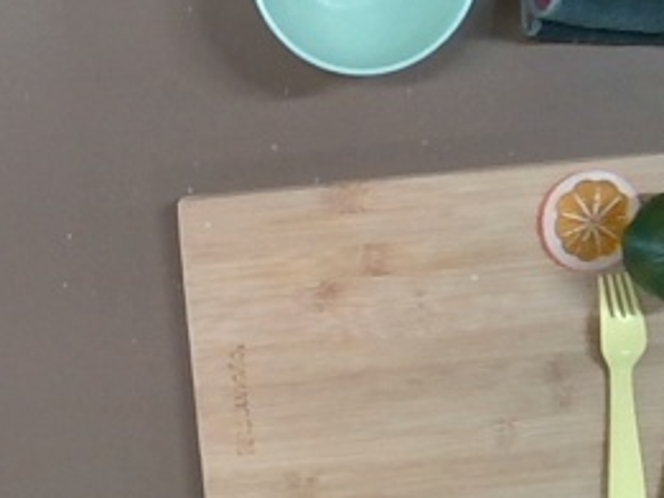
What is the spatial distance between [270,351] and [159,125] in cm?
14.6

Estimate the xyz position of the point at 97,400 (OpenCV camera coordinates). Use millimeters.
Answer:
(-140, 91, 580)

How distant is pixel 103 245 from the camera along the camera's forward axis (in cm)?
56.4

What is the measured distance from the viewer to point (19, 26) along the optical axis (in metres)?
0.534

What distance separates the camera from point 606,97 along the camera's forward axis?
1.956 ft

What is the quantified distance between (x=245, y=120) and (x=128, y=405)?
0.183 metres

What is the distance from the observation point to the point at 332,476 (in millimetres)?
598

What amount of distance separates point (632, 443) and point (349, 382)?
17.0 centimetres

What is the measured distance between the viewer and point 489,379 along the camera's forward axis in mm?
602

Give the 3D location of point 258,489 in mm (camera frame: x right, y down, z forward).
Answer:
(-45, 142, 593)

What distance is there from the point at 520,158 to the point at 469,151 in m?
0.030

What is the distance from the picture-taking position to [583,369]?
609 millimetres

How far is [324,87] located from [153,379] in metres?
0.199

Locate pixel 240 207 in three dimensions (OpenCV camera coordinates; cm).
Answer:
(-5.3, -2.4, 56.0)

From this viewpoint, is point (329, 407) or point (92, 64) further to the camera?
point (329, 407)

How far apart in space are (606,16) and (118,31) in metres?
0.266

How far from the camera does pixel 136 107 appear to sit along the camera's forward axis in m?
0.553

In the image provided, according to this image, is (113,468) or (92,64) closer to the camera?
(92,64)

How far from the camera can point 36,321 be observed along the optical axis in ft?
1.856

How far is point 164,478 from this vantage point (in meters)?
0.596
